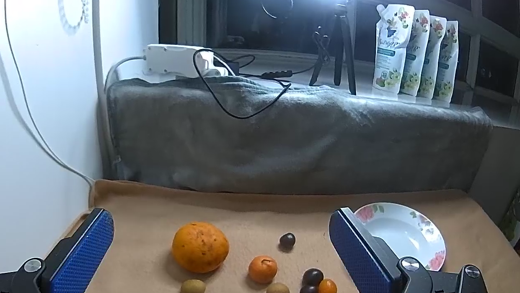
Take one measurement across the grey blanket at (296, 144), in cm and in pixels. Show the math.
Actual span ≈ 17.8 cm
Edge pixels: (293, 193), (300, 88)
Span in pixels = √((300 - 293)² + (193 - 88)²) = 105 px
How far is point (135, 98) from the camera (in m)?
0.423
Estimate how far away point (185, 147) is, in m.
0.436
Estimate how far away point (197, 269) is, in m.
0.292
